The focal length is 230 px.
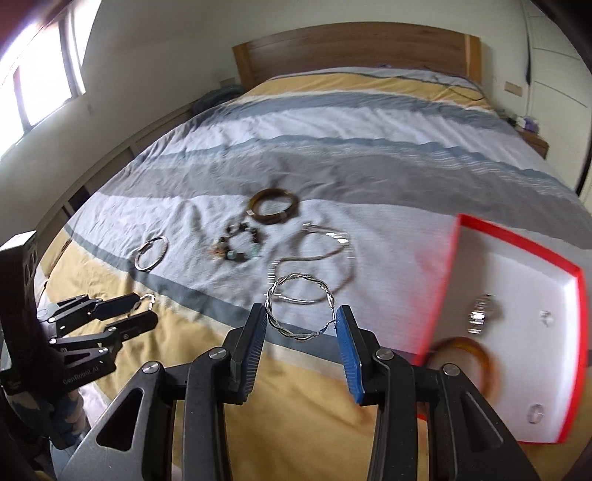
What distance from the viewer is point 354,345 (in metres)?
0.081

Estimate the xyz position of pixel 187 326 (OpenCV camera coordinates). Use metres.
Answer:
(-0.124, 0.081, 0.218)

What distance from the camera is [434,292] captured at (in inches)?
7.67

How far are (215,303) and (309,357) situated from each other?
11.8 cm

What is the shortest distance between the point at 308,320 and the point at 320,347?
0.030 m

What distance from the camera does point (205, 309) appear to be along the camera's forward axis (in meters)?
0.231

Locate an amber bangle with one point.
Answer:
[468, 353]

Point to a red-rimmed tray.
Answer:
(572, 370)

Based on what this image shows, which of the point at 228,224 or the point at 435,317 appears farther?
the point at 228,224

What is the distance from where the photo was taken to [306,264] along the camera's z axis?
0.823 feet

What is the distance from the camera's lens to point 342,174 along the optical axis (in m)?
0.357

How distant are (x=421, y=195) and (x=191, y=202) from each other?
0.392 metres

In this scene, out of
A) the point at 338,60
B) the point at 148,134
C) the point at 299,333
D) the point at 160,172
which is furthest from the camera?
the point at 148,134

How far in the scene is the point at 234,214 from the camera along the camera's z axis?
1.107 feet

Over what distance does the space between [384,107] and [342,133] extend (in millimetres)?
340

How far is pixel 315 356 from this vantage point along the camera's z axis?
0.181 m

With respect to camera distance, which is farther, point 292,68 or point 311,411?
point 292,68

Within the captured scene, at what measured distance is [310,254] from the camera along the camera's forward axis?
260mm

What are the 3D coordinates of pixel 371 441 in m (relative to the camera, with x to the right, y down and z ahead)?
(0.052, 0.141, 0.120)
